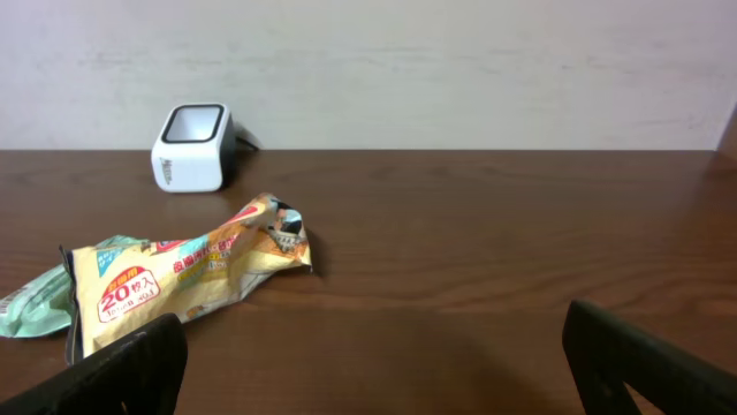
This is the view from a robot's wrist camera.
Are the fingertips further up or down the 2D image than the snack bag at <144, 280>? down
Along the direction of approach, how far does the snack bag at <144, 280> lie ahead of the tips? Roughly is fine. approximately 137 mm
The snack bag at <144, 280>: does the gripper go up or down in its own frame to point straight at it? down
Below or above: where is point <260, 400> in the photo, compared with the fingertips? below
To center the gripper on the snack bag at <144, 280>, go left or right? left
